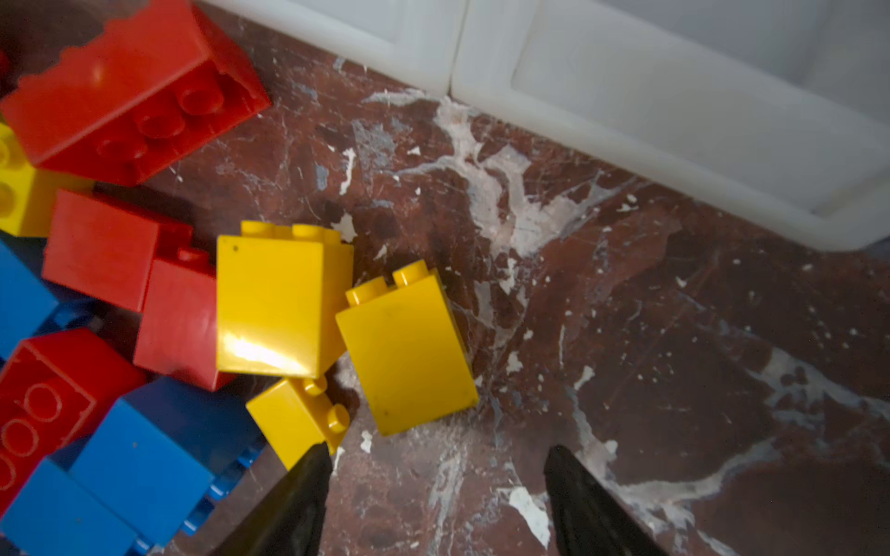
Looking at the tall yellow brick seen at <407, 346>, how wide is it in m? -> 0.033
how far away is the tall yellow brick seen at <407, 346> from the camera in this shot
Use m. -> 0.093
how far away is the small yellow brick seen at <295, 418> from the camera in this shot
Use m. -> 0.113
need distance the small yellow brick seen at <295, 418> to the tall yellow brick seen at <407, 346>
Use m. -> 0.054
